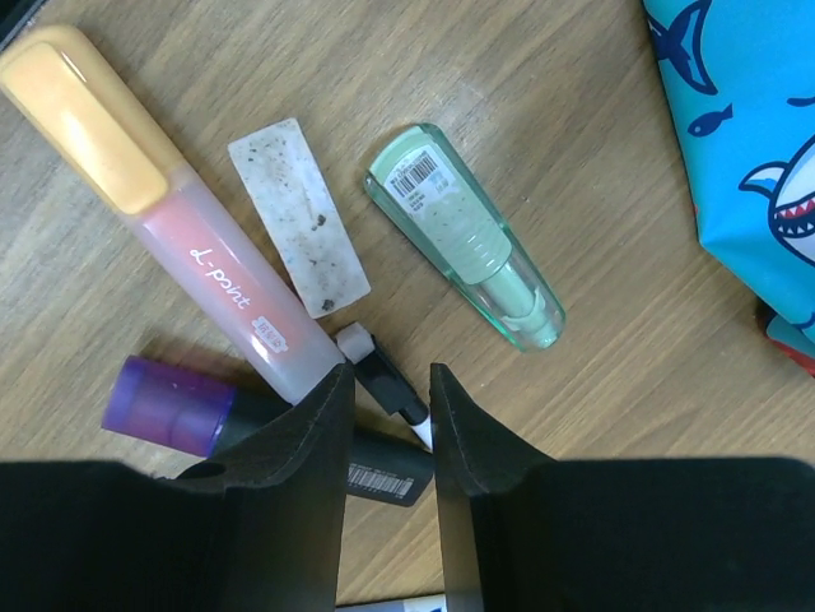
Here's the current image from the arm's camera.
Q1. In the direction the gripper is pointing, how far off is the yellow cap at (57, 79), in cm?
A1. 3.3 centimeters

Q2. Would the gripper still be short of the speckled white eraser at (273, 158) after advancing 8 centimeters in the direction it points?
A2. No

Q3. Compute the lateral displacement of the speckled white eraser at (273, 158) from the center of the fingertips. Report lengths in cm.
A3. Left by 3.0 centimeters

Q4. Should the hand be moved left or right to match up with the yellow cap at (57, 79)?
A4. Left

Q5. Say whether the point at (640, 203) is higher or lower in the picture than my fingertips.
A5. Higher

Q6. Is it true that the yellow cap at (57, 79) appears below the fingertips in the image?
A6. No

